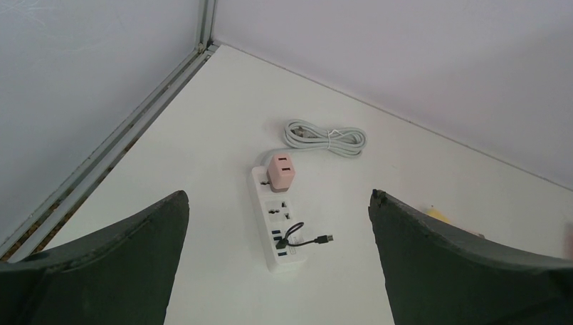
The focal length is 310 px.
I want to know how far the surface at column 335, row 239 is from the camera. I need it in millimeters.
Around 476 millimeters
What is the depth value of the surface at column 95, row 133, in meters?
Around 0.473 meters
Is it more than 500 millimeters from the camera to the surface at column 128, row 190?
Nope
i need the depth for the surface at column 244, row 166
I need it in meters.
Around 0.510 meters
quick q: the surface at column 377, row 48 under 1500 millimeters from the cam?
Yep
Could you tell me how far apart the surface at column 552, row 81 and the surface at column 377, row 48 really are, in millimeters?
Around 365 millimeters
